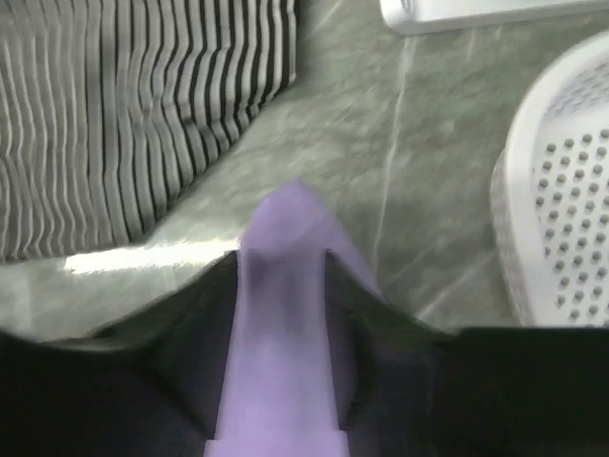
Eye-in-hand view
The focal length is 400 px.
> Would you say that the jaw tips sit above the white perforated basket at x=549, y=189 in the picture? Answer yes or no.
No
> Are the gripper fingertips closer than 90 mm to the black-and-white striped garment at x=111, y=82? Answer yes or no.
No
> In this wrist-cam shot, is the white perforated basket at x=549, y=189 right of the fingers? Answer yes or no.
Yes
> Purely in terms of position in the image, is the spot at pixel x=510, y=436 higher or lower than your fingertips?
Lower
